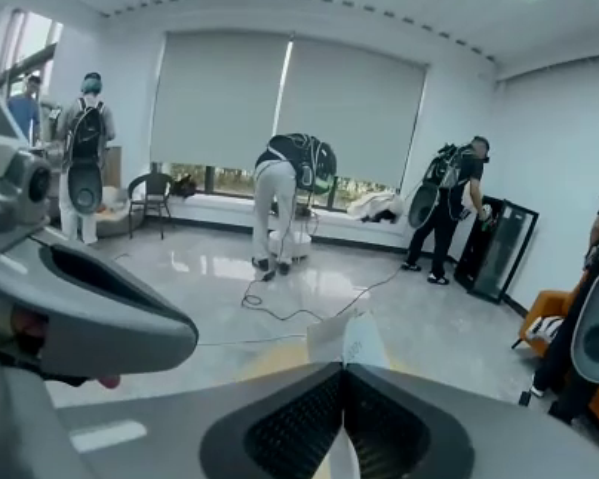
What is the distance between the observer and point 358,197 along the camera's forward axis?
2841 millimetres

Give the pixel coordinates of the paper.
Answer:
[346, 343]

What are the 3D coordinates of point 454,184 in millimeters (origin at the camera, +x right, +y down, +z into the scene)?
(1384, -533, 1713)

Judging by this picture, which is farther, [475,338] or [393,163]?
[393,163]

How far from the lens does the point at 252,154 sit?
9.000 feet

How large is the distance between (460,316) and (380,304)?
702 millimetres

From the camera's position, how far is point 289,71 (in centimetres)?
237.1

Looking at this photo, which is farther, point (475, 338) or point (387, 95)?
point (387, 95)

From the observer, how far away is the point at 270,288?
66.72 inches

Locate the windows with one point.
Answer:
[322, 195]

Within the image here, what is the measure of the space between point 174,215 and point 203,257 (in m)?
1.144

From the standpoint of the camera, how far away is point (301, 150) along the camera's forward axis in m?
1.623

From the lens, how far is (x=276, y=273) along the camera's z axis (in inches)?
75.85

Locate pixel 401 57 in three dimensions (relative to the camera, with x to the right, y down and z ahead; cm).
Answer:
(109.9, -223.8, 212.3)

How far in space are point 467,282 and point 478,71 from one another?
2676 mm

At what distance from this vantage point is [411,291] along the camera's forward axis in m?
1.820

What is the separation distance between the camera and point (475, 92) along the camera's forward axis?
2.019m

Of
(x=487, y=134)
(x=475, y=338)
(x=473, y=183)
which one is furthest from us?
(x=487, y=134)

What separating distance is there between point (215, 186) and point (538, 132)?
12.530 ft
